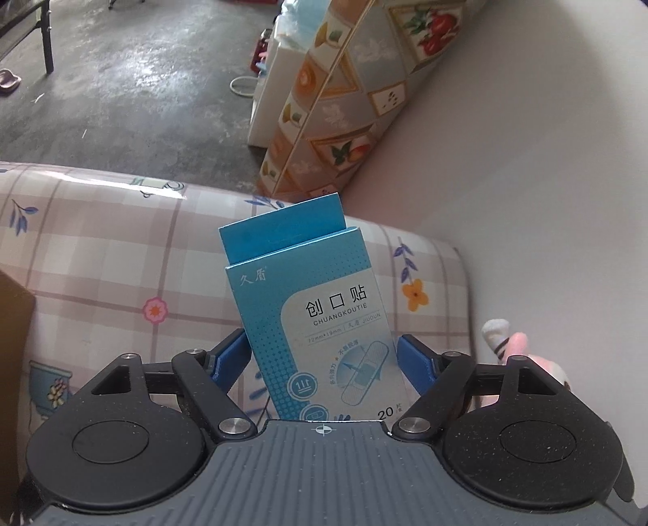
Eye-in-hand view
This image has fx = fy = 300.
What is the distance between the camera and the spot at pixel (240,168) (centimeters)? 78.5cm.
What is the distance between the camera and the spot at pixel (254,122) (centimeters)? 74.7cm.
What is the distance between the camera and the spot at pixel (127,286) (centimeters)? 20.5cm.
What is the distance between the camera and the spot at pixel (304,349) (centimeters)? 12.4cm.
